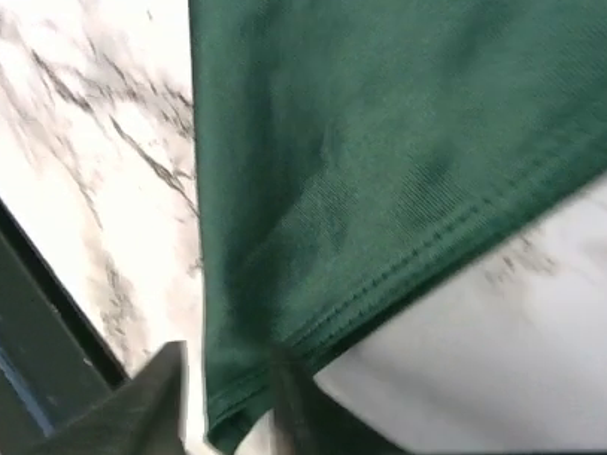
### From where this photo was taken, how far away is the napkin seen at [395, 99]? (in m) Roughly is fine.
0.13

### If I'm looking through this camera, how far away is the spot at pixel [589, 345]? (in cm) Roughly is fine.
12

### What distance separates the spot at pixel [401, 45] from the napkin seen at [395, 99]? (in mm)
10

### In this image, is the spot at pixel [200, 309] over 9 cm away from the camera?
Yep.

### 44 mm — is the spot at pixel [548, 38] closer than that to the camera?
Nope.

